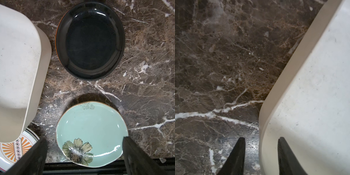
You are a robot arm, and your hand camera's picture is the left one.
Query: Going 0.1 m along the direction the fingers point: short of the black plate at (90, 41) still?
Result: Yes
Query: From the wrist cam's point of view, where is the black plate at (90, 41) relative to the gripper's aim, horizontally and vertically? Measure in m. Round it. Tell me briefly.
Result: Move the gripper 0.02 m to the right and 0.07 m up.
